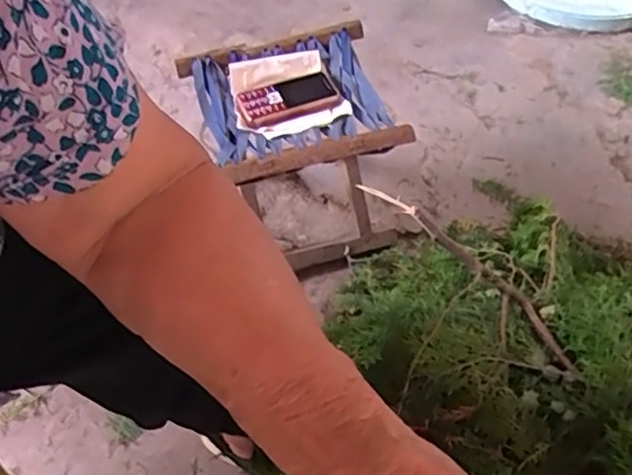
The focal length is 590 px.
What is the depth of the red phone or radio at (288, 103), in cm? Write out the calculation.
Opposite edges: (240, 113), (335, 87)
Actual span ≈ 12.5 cm
Span in the image = sqrt((335 - 240)^2 + (113 - 87)^2) = 98 px
Distance from the camera = focal length * actual span / span in the image = 590 * 12.5 / 98 = 75.3 cm
